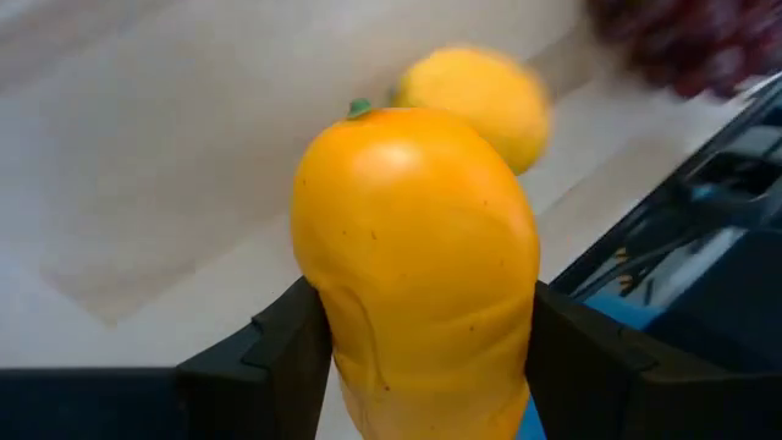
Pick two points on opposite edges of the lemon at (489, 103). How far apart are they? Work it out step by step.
Real size ≈ 5.5 cm
Edge pixels: (415, 62), (547, 135)
Size in the image = √((547 - 415)² + (135 - 62)²) = 151 px
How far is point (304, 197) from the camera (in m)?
0.088
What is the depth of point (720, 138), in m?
0.278
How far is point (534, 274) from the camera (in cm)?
9.2
